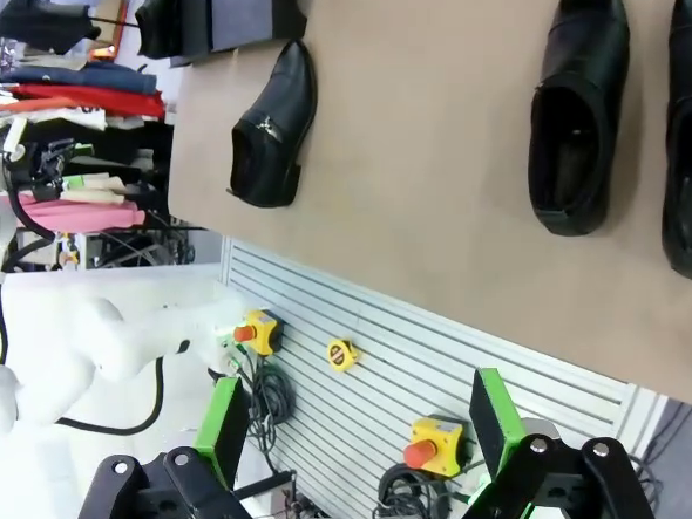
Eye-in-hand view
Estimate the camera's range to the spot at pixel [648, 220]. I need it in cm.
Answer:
Roughly 32.3 centimeters.
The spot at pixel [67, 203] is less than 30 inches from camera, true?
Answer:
No.
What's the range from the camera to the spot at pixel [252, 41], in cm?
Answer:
65.2 centimeters or so.
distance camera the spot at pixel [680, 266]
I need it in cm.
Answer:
I'd say 25.2 centimeters.
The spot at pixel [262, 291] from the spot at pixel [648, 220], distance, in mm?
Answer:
Straight line: 842 millimeters.
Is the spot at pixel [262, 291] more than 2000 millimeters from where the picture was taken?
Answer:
No.
